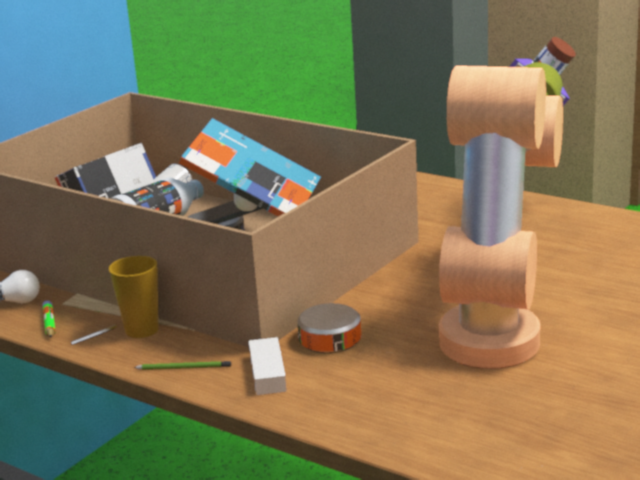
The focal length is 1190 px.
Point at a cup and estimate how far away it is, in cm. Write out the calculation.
Position in the image: (136, 294)
Endpoints: (132, 256), (136, 337)
Span in pixels = √((136 - 132)² + (337 - 256)²) = 81 px
Real span ≈ 11.2 cm
Distance from the camera = focal length · real span / span in pixels = 1190 · 11.2 / 81 = 164.5 cm
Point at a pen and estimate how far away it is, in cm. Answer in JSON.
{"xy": [184, 365], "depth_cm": 155.5}
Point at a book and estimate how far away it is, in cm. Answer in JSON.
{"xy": [249, 169], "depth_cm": 180.8}
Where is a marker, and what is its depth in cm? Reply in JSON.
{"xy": [48, 318], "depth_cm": 168.6}
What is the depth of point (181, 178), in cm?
195.0
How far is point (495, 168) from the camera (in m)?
1.467
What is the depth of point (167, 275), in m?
1.645
